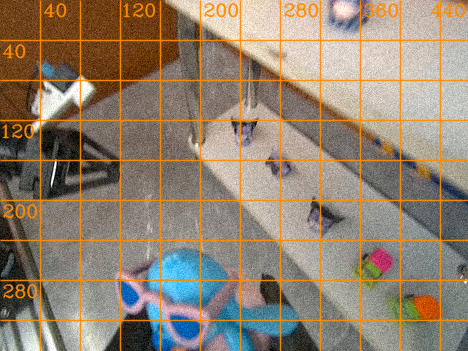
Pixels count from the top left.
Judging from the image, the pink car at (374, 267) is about 5.3cm long.
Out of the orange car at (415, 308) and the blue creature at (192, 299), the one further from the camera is the orange car.
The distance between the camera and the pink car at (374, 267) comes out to 33.9cm.
